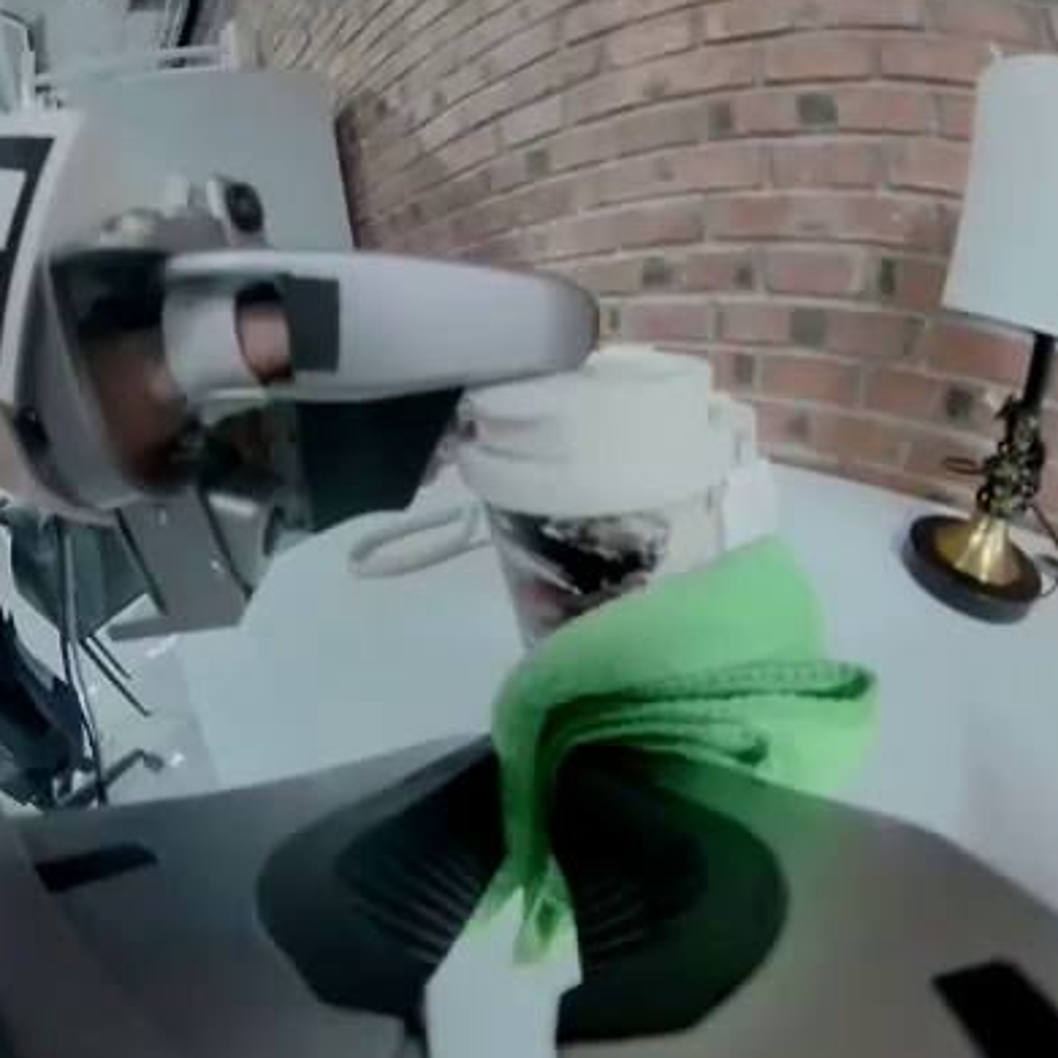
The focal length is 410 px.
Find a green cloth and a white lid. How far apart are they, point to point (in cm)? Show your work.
Green cloth: at (633, 657), depth ≈ 8.8 cm
White lid: at (622, 435), depth ≈ 8.4 cm
Gap in the image plane ≈ 4.9 cm
Depth gap = 8.8 − 8.4 = 0.4 cm
Total distance = √(gap in the image plane² + depth gap²) = √(4.9² + 0.4²) = 4.9 cm
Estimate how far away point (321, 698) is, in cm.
25.9
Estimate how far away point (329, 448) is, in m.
0.129
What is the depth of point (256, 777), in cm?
20.7
